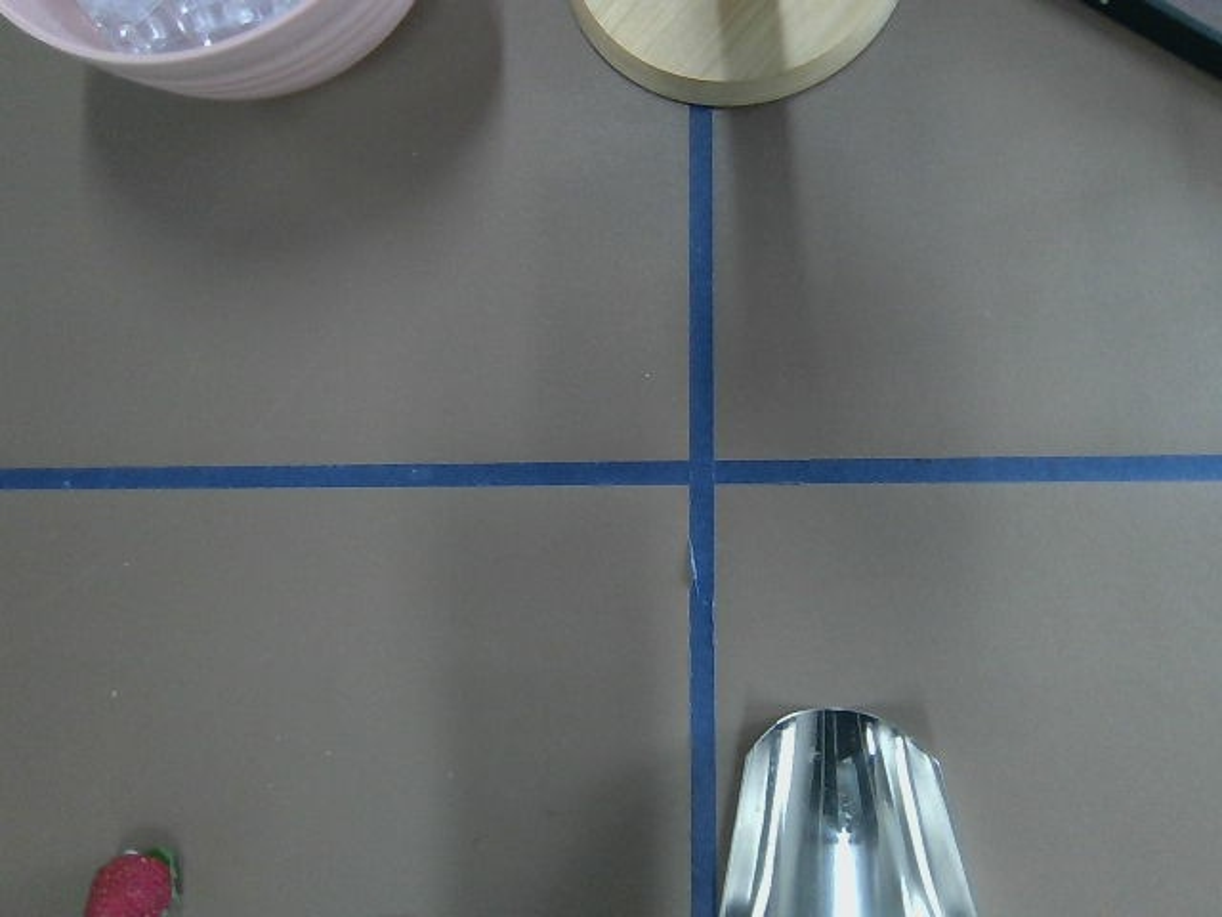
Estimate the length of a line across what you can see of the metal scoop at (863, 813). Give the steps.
True span ~ 7.7 cm
Endpoints: (737, 813), (948, 813)
Apparent span = 948 - 737 = 211 px
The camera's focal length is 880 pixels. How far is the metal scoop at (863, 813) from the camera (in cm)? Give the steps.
Distance from the camera = focal length * true span / apparent span = 880 * 7.7 / 211 = 32.1 cm
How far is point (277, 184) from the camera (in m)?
0.402
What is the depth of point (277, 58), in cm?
32.5
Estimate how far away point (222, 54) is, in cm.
31.0
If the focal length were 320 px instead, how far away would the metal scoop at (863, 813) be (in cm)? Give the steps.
Distance from the camera = focal length * true span / apparent span = 320 * 7.7 / 211 = 11.7 cm
